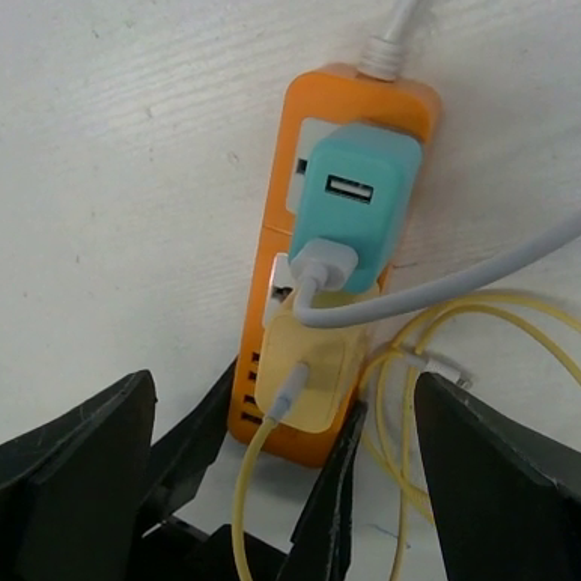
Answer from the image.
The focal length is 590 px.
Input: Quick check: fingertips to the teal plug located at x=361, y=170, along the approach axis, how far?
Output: Along the gripper's pointing direction, the teal plug located at x=361, y=170 lies ahead of the fingertips by 5.1cm.
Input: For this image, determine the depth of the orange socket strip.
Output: The camera is separated from the orange socket strip by 18.7cm.
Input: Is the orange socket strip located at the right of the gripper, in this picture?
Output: yes
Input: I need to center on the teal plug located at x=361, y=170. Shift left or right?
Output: To line up with the teal plug located at x=361, y=170, the gripper must shift right.
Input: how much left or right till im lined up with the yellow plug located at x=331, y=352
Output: I need to move sideways to line up with the yellow plug located at x=331, y=352, and the move is 1.5cm to the right.
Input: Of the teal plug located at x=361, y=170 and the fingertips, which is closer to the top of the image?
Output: The teal plug located at x=361, y=170 is nearer the top of the image than the fingertips.
